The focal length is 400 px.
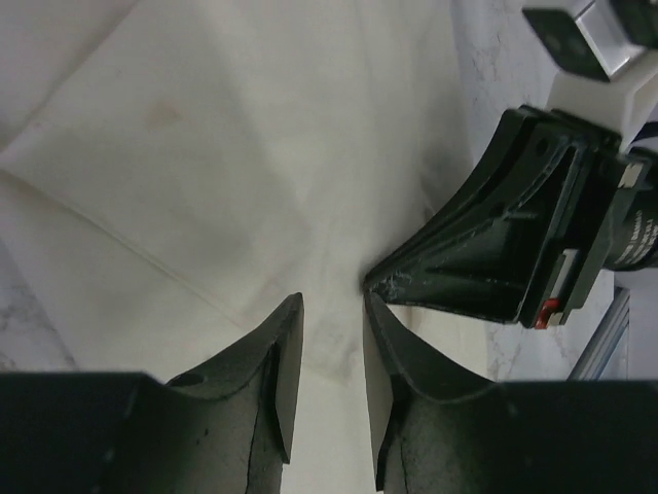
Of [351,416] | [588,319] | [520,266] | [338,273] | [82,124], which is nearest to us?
[82,124]

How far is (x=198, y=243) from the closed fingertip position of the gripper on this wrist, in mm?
63

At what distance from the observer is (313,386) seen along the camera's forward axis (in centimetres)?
22.9

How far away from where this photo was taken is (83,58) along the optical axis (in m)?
0.132

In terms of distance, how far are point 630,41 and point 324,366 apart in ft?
0.684

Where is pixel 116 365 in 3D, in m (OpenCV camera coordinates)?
(-0.086, 0.046, 0.157)

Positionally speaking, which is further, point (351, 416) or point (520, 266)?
point (351, 416)

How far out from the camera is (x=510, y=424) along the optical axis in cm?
3.2

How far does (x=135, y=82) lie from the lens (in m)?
0.143

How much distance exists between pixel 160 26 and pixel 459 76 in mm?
190

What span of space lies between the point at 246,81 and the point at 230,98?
1.0 centimetres

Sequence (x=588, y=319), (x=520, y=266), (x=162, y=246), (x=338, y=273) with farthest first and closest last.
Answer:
(x=588, y=319), (x=338, y=273), (x=520, y=266), (x=162, y=246)

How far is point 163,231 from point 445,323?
0.723 feet

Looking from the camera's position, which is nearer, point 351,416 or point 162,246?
point 162,246

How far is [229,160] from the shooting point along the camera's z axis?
0.172 meters

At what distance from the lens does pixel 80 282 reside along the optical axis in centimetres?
14.4

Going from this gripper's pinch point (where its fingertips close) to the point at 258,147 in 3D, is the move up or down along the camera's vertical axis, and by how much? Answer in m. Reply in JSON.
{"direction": "up", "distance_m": 0.063}

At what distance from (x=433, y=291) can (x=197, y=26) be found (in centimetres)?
16.0

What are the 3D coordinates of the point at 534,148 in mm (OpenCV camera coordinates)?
(87, -44, 176)

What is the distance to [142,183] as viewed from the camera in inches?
5.94

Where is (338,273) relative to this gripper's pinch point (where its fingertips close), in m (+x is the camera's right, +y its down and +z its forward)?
(0.004, -0.005, 0.076)

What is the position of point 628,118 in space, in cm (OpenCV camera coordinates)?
(12.2, -5.4, 16.5)

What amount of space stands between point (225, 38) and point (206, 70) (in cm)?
1.6

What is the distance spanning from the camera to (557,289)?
19.0cm

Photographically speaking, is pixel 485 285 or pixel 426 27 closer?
pixel 485 285

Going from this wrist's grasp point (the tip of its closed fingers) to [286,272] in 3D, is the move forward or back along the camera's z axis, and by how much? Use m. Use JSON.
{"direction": "forward", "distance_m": 0.053}

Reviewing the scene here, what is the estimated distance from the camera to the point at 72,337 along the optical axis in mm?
145
